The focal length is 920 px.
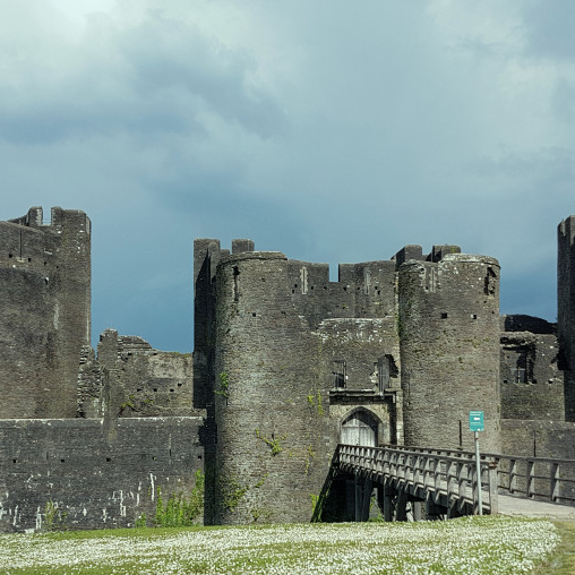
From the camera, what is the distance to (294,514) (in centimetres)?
3681

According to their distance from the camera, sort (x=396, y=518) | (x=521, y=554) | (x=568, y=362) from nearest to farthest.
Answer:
1. (x=521, y=554)
2. (x=396, y=518)
3. (x=568, y=362)

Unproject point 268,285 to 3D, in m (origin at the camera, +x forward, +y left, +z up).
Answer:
(38.11, 0.77, 0.07)

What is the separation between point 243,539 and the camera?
21.9m

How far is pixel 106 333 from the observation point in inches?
1737

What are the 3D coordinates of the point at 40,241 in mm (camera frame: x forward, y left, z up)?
(43085, 11552, 2137)

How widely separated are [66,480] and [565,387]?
965 inches

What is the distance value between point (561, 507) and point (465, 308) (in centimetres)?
1714

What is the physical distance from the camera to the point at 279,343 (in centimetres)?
3773

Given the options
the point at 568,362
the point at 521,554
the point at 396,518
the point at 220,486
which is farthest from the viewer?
the point at 568,362

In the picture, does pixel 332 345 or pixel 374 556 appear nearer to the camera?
pixel 374 556

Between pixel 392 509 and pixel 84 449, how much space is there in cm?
1257

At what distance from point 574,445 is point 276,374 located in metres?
14.3

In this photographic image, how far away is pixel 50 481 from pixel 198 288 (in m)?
14.2

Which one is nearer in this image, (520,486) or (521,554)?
(521,554)

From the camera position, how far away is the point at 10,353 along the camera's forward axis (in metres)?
41.0

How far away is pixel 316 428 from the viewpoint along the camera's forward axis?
126 feet

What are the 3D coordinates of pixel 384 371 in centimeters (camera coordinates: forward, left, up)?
(4001, -421, -367)

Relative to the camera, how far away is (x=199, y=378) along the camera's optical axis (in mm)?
44441

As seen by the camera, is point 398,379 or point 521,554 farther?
point 398,379

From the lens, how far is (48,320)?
43101 millimetres

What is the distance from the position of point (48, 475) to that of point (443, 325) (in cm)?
1739

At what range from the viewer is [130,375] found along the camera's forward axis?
143 ft
